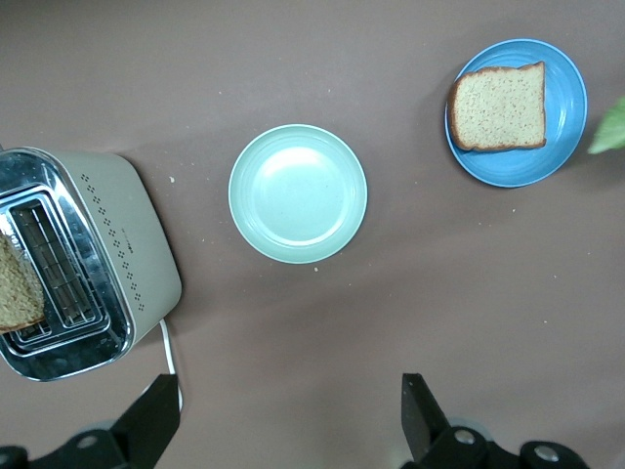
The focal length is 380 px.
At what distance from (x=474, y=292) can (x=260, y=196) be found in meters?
0.36

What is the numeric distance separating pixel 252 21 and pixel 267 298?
15.82 inches

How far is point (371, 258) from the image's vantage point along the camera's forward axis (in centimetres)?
58.5

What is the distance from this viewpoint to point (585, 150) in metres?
0.56

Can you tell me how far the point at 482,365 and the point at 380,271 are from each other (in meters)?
0.24

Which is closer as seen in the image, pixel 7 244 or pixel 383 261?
pixel 7 244

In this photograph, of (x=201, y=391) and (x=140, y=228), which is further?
(x=201, y=391)

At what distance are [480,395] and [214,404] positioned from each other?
44.6cm

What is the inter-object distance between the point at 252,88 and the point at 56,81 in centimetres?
28.0

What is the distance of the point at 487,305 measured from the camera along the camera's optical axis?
1.966 ft

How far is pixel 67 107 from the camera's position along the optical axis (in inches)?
21.31

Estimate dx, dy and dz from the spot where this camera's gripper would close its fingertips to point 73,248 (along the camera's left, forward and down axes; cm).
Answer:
(24.4, 23.0, -5.2)

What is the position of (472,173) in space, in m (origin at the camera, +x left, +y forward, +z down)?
(-0.222, 0.536, -0.093)

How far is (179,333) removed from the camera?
0.61 m

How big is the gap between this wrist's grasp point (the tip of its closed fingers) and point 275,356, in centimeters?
47.1

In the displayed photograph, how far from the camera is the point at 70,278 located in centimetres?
41.2

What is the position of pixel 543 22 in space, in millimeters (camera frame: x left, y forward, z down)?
(-318, 524, -301)

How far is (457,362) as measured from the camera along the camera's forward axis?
0.62 metres

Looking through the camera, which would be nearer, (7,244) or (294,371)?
(7,244)

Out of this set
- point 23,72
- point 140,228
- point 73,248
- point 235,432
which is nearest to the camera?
point 73,248

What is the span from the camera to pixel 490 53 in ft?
1.70

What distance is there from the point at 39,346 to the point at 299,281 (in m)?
0.34

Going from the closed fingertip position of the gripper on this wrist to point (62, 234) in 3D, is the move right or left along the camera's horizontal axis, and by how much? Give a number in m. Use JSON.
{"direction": "left", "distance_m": 0.253}

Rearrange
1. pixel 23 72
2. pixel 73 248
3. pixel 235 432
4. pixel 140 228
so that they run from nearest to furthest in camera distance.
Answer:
pixel 73 248, pixel 140 228, pixel 23 72, pixel 235 432

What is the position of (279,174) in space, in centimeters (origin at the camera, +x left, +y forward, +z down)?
(5.2, 55.4, -9.4)

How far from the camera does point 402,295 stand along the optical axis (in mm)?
596

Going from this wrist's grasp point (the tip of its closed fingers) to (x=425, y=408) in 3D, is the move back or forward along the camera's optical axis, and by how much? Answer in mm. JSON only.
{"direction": "back", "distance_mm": 43}
